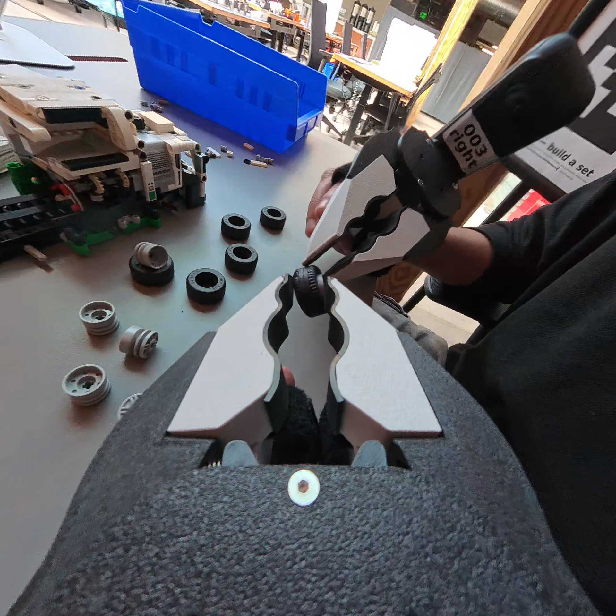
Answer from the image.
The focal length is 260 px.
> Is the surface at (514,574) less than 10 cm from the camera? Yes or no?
yes
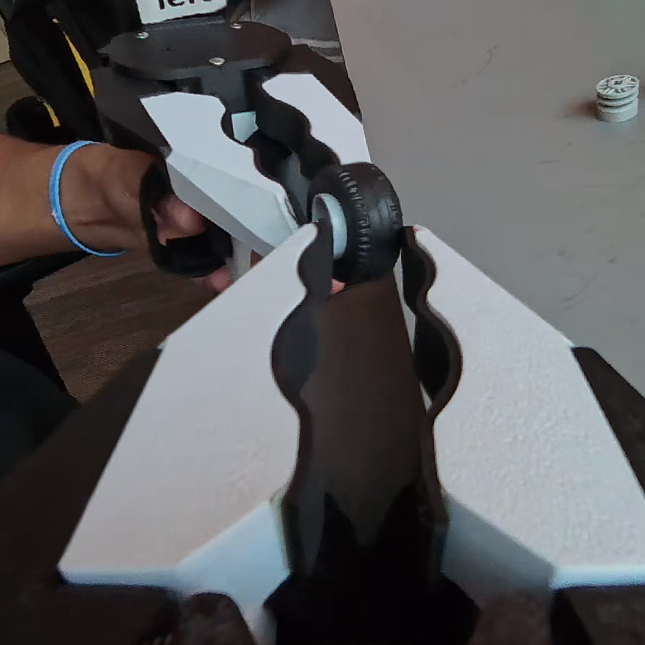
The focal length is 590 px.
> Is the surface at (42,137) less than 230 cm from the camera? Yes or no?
yes
